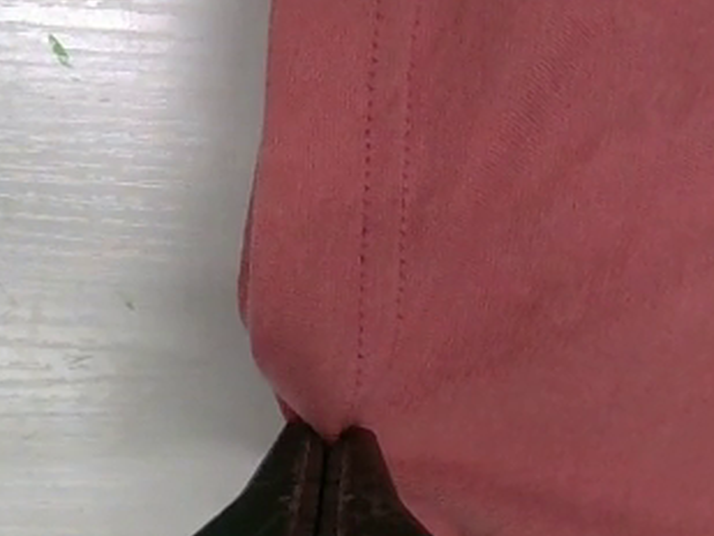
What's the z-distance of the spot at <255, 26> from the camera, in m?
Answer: about 0.154 m
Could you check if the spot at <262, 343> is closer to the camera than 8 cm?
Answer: nope
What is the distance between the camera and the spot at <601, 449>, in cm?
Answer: about 17.7 cm
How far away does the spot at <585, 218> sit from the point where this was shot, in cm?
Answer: about 16.6 cm
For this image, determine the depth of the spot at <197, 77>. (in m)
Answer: about 0.156 m
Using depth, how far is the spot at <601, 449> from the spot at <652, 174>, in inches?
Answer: about 2.2 in
